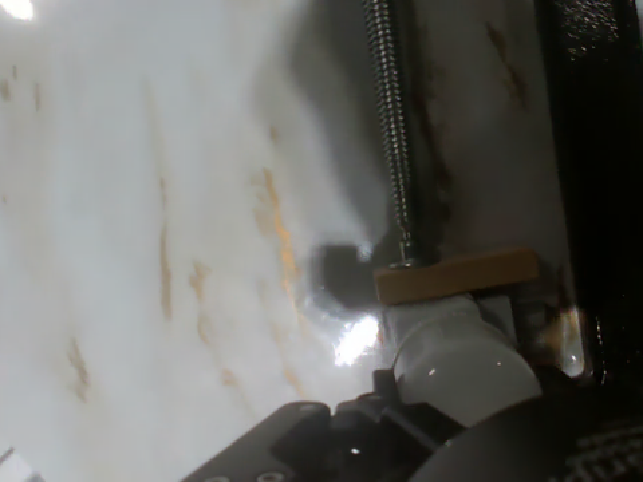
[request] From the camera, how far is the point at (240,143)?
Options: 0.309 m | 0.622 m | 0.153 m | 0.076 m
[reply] 0.309 m
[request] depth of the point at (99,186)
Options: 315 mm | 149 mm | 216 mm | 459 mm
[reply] 315 mm
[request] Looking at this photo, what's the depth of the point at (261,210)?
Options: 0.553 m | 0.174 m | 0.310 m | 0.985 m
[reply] 0.310 m
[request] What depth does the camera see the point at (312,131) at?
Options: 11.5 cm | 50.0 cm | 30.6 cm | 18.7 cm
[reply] 30.6 cm
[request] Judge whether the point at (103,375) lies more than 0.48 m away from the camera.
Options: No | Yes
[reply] No
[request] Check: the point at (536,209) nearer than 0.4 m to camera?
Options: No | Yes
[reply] Yes
